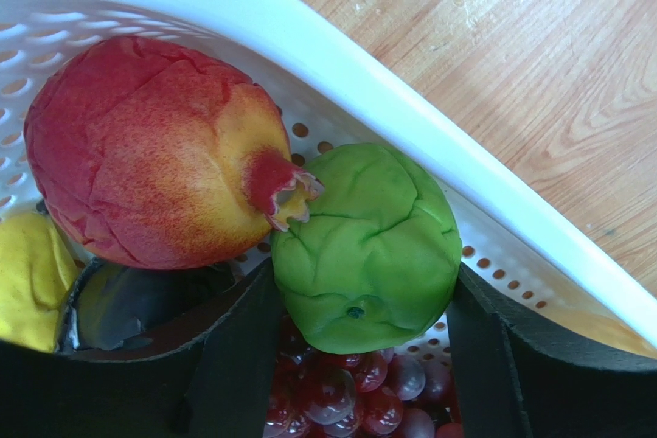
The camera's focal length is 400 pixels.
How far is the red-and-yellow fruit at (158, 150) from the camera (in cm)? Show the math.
True span ≈ 6.0 cm
Endpoints: (97, 43), (221, 260)
Apparent span = √((221 − 97)² + (260 − 43)²) = 250 px
Depth = focal length × true span / apparent span = 400 × 6.0 / 250 = 9.6 cm
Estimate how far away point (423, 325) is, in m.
0.125
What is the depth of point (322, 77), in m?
0.063
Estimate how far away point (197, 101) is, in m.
0.091
